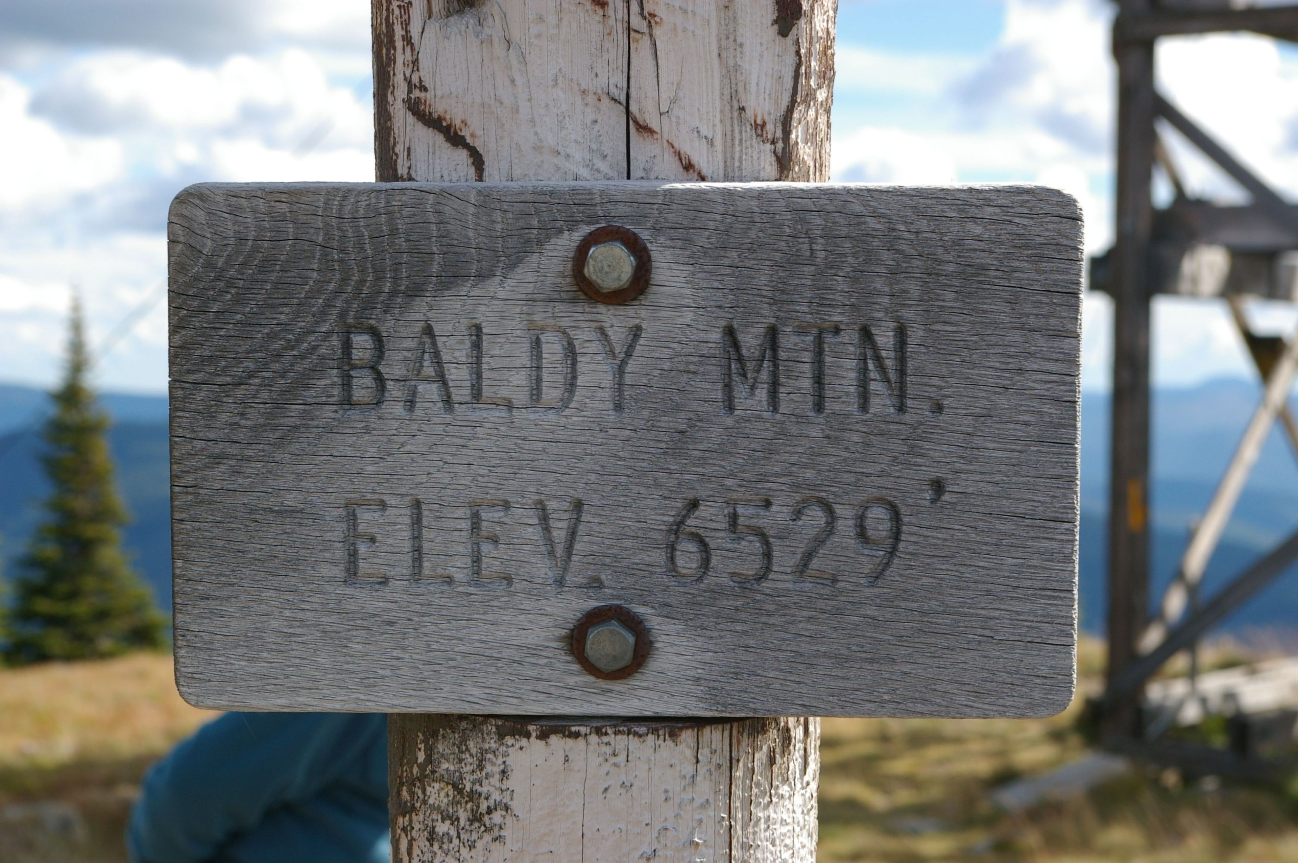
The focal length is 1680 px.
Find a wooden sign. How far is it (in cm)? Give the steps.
Location: (624, 449)
Endpoints: (177, 449), (1072, 449)
Size in pixels = 1072 − 177 = 895 px
Real size ≈ 29.7 cm
Depth = focal length × real size / size in pixels = 1680 × 29.7 / 895 = 55.7 cm
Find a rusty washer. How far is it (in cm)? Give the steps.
Location: (611, 265)
Endpoints: (591, 231), (633, 298)
Size in pixels = √((633 − 591)² + (298 − 231)²) = 79 px
Real size ≈ 2.6 cm
Depth = focal length × real size / size in pixels = 1680 × 2.6 / 79 = 55.3 cm
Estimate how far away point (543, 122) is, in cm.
57.7
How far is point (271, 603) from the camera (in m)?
0.570
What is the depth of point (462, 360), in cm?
55.6
